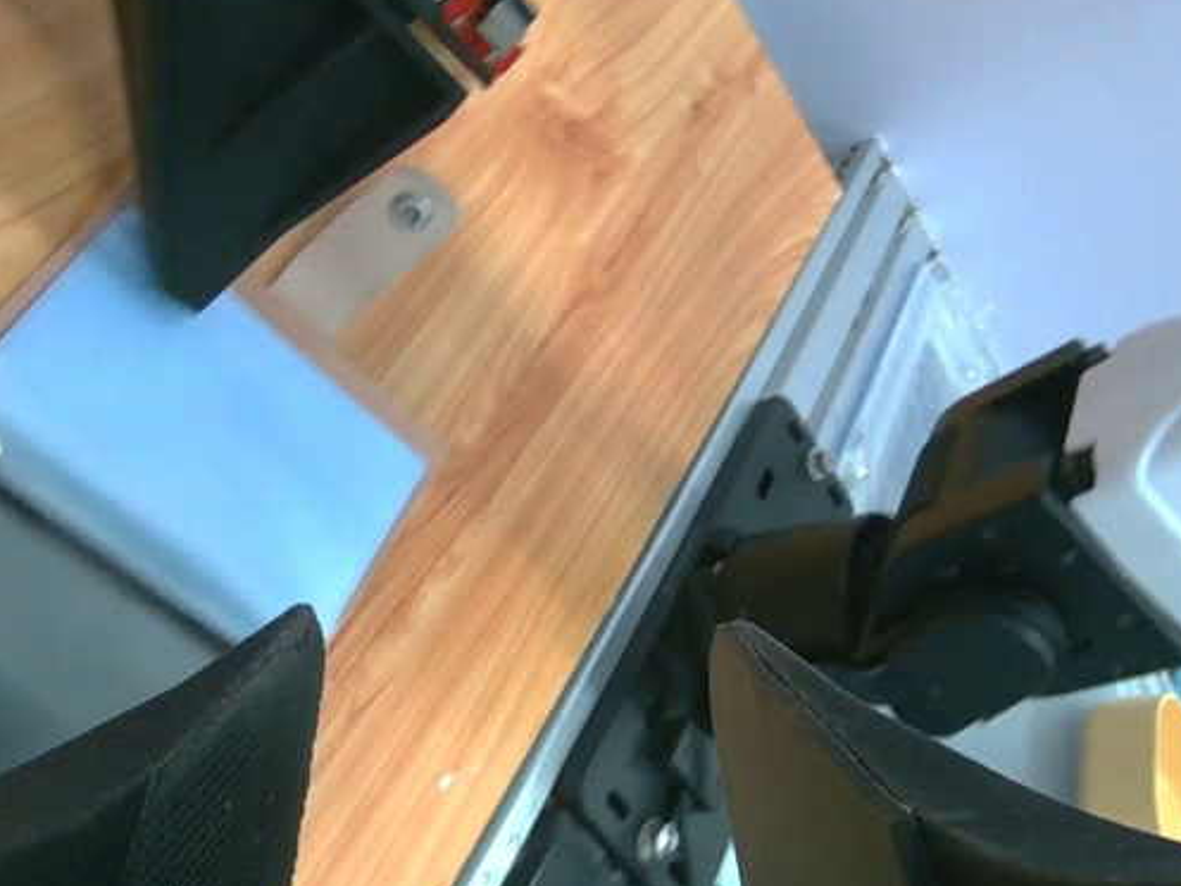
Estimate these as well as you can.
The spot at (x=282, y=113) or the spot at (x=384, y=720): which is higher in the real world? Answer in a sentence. The one that's higher is the spot at (x=282, y=113).
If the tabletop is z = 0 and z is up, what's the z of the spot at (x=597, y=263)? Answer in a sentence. The spot at (x=597, y=263) is 0.0 cm above the tabletop.
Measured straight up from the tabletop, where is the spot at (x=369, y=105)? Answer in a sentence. Measured up from the tabletop, the spot at (x=369, y=105) is at 6.6 cm.
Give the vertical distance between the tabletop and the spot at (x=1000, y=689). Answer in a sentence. Relative to the tabletop, the height of the spot at (x=1000, y=689) is 11.2 cm.
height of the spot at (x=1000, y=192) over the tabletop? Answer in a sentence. The spot at (x=1000, y=192) is 4.2 cm above the tabletop.
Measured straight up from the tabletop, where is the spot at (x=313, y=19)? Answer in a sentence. The spot at (x=313, y=19) is 7.4 cm above the tabletop.
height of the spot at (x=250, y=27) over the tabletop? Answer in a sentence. Relative to the tabletop, the height of the spot at (x=250, y=27) is 6.8 cm.
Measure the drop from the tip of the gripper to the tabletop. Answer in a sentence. To bring its tips level with the tabletop, the hand must descend 11.4 cm.
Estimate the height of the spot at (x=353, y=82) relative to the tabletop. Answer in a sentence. Measured up from the tabletop, the spot at (x=353, y=82) is at 6.8 cm.
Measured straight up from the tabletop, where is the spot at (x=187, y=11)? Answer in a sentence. Relative to the tabletop, the height of the spot at (x=187, y=11) is 6.5 cm.
